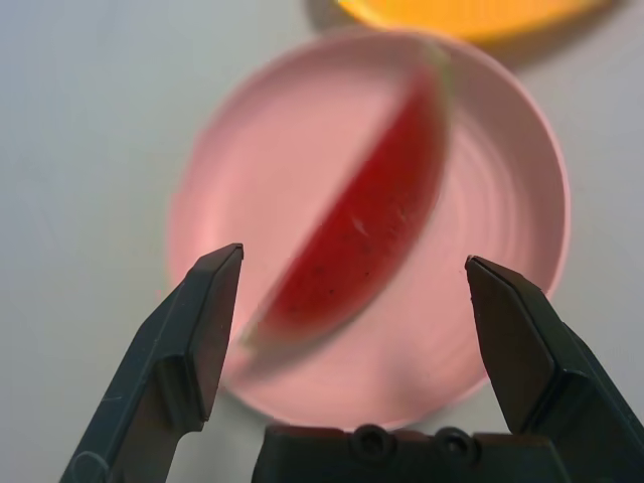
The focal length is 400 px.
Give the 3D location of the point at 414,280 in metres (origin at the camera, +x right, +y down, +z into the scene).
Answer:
(0.044, 0.018, 0.191)

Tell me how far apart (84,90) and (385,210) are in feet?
0.970

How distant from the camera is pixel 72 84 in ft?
1.131

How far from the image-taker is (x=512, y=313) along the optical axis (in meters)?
0.097

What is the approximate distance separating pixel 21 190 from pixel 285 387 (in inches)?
11.81

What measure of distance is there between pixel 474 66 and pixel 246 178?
139mm

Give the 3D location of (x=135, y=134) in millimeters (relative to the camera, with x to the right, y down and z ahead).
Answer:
(-140, -82, 296)

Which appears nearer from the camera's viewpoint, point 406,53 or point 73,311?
point 406,53

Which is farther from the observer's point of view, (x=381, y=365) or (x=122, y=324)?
(x=122, y=324)

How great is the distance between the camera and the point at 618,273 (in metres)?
0.157

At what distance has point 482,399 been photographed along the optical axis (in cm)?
16.8

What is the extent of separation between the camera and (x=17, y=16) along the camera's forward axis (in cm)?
42.1

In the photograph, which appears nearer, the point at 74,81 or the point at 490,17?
the point at 490,17

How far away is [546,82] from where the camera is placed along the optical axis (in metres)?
0.183

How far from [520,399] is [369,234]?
0.382 feet

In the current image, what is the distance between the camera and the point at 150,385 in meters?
0.073

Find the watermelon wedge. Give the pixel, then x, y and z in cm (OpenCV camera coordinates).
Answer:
(361, 226), at (2.0, -0.8, 20.0)

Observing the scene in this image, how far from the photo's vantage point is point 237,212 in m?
0.240
